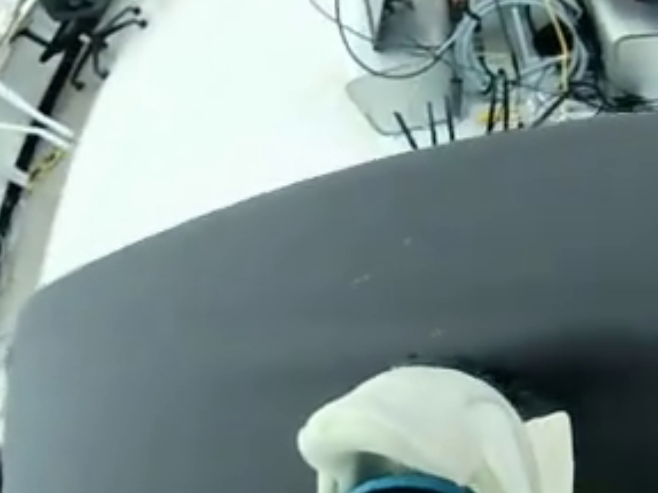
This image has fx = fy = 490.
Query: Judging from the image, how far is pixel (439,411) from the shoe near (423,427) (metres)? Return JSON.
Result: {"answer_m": 0.007}
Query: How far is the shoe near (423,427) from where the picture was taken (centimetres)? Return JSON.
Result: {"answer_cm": 12.0}
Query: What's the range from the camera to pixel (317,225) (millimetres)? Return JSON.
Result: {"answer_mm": 305}
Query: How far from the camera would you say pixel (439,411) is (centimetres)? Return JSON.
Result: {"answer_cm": 12.4}
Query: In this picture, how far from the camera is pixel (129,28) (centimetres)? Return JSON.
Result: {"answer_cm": 299.3}
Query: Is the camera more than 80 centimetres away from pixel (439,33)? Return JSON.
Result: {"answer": true}
